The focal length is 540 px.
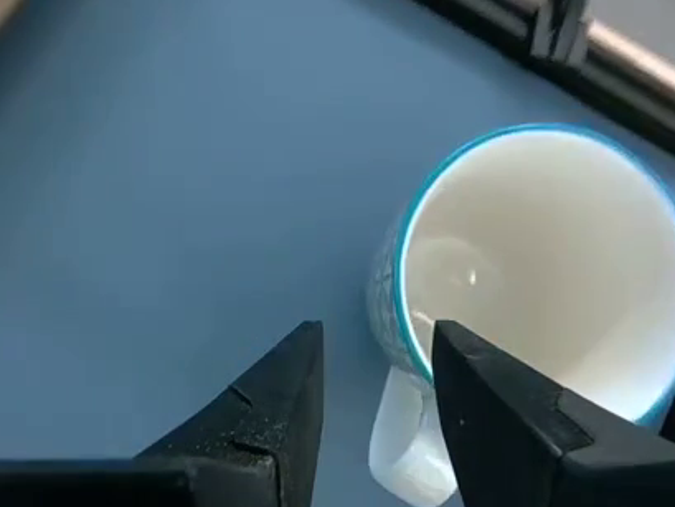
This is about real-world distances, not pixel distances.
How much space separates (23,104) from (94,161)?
3.9 centimetres

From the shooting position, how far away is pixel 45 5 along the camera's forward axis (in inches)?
9.40

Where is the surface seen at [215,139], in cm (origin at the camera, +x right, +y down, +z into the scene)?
(-5.4, -5.1, 23.9)

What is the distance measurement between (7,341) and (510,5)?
26.9cm

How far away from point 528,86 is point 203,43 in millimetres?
155

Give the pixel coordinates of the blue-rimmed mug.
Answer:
(540, 261)

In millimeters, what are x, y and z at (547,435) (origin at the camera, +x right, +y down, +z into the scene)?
(25, 22, 64)

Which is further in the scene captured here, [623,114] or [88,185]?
[623,114]

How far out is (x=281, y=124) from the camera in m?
0.243

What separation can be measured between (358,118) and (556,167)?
0.118 meters

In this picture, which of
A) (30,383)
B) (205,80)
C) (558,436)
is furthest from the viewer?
(205,80)

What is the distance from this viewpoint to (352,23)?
0.254m

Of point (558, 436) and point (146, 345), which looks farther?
point (146, 345)

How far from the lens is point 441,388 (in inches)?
3.93

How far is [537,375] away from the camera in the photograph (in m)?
0.081

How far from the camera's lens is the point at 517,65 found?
260 mm

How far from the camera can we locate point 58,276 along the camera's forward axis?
22.4 cm

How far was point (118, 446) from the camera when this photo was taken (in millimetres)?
218
